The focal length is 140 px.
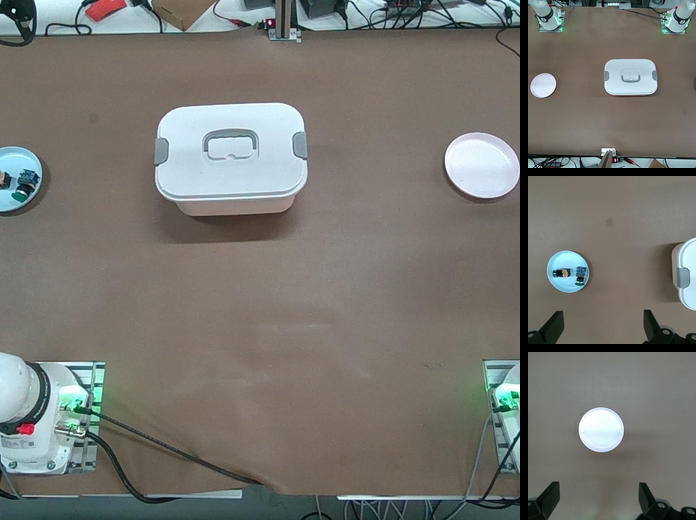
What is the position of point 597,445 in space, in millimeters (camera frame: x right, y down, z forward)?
(-64, 41, 581)

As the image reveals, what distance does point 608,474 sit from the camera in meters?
0.609

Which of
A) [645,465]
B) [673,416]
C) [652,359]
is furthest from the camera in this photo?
[645,465]

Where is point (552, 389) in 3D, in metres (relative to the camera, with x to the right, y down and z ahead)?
(-0.241, -0.189, 0.545)

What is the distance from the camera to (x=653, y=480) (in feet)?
2.012

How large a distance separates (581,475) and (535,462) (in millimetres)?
215

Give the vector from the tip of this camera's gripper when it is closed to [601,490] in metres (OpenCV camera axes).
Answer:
(-0.034, 0.190, 0.459)

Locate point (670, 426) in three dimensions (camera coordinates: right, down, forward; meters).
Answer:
(0.246, -0.040, 0.571)

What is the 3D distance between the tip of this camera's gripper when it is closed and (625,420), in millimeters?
428

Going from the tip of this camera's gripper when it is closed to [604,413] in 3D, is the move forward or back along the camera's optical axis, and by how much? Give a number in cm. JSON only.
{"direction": "forward", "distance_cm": 39.1}

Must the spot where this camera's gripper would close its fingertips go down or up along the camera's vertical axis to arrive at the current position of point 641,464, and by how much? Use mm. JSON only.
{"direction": "down", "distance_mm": 67}

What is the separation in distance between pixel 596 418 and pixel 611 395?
0.366 feet

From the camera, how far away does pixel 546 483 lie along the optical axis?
24.32 inches

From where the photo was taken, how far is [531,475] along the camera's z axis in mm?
611

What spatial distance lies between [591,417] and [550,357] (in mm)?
281

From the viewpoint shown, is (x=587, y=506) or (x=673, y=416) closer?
(x=673, y=416)

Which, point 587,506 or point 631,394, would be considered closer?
point 631,394

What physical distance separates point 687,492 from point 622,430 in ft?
1.375

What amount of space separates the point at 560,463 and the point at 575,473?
82 mm

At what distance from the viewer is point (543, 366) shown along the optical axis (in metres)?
0.530

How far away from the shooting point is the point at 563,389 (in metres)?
0.545

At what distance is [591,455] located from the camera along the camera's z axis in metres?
0.595

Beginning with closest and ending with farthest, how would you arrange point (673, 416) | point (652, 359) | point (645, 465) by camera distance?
point (652, 359)
point (673, 416)
point (645, 465)

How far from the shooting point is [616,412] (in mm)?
562

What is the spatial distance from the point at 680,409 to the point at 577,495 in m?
0.594

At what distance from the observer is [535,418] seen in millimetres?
566
